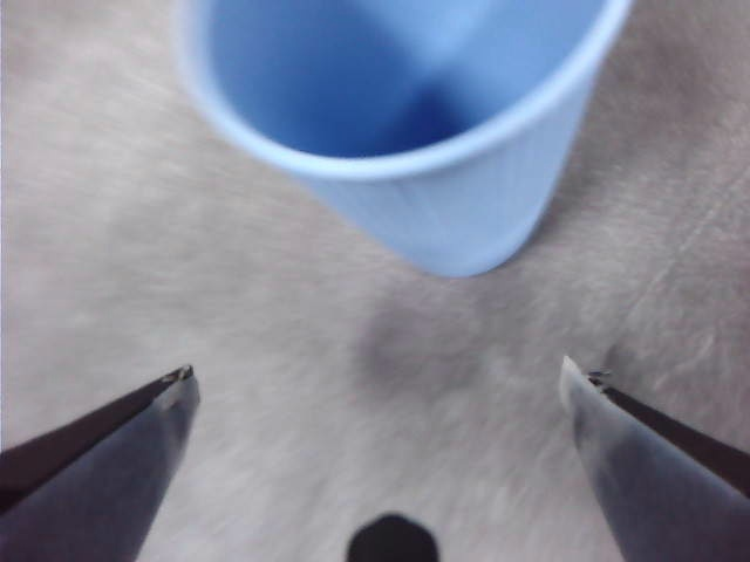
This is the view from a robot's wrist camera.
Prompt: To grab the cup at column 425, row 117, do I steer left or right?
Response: right

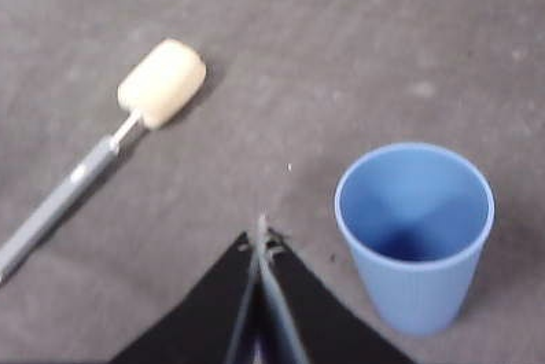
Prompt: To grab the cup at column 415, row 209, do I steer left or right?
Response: right

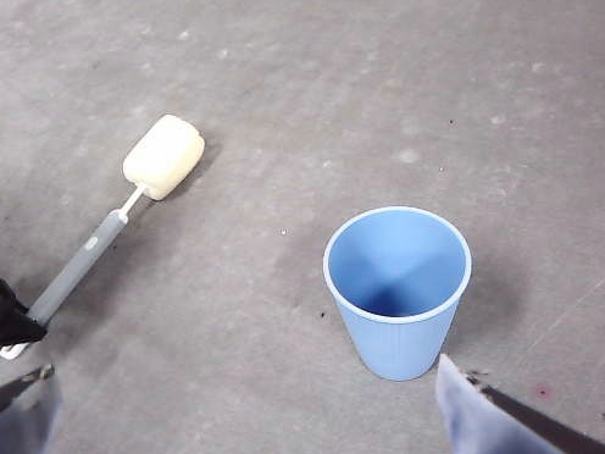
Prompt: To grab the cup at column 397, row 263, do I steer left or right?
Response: right

